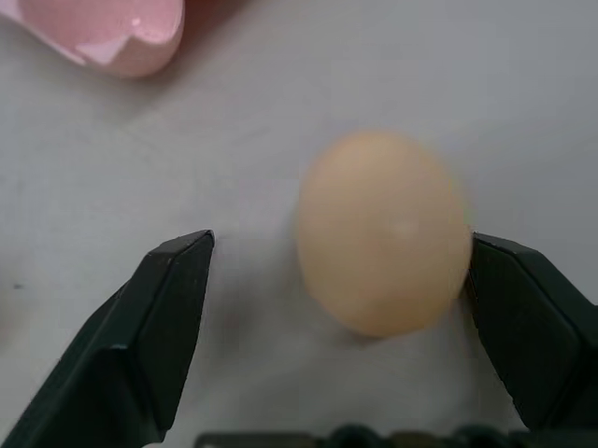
Operator: How much distance separates the camera from the surface at (x=455, y=239) in centimeters? A rough figure will do.
Robot: 7
Operator: how far away is the surface at (x=347, y=235) from the camera in this shot
Measure in centimeters. A rough figure will do.
Robot: 7
Operator: Determine whether the surface at (x=213, y=247) or the surface at (x=166, y=88) is closer to the camera.
Robot: surface at (x=213, y=247)
Operator: For the surface at (x=128, y=117) and the surface at (x=443, y=362), how much farther from the camera is the first in centimeters? A rough figure will do.
Robot: 3
